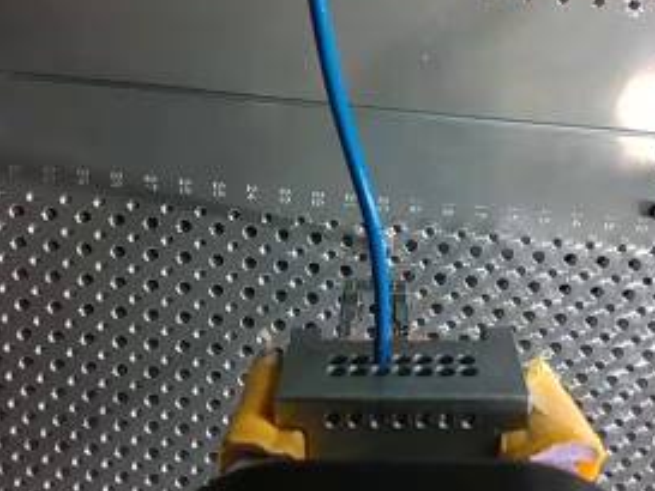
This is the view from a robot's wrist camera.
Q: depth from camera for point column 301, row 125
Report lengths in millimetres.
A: 432 millimetres.
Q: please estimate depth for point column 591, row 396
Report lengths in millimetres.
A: 463 millimetres.
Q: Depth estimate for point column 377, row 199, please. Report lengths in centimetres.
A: 43.9 centimetres.
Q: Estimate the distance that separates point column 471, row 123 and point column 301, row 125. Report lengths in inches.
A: 3.9 inches.
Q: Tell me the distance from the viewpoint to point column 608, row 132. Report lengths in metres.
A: 0.420 metres.
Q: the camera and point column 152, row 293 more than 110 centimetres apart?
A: No.
